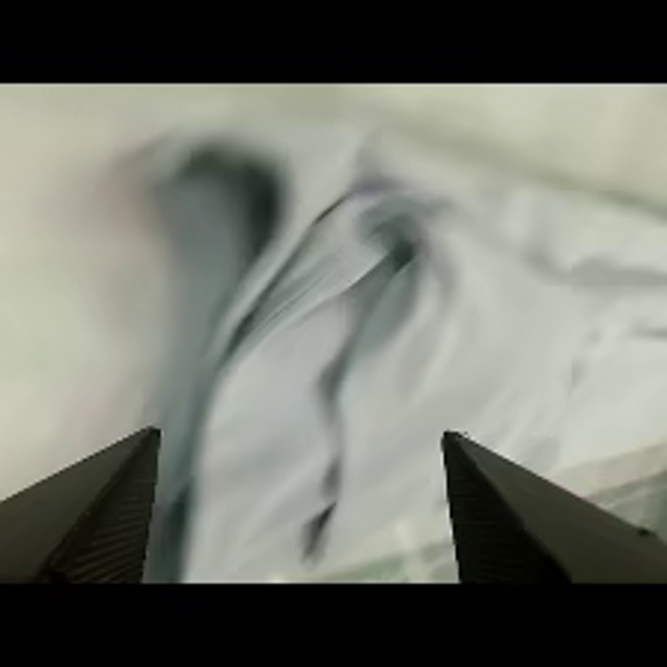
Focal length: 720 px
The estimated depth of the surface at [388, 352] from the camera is 31 cm.
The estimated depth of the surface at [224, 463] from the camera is 27 cm.
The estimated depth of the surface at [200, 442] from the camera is 26 cm.
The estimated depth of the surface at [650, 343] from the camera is 50 cm.
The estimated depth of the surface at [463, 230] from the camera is 31 cm.
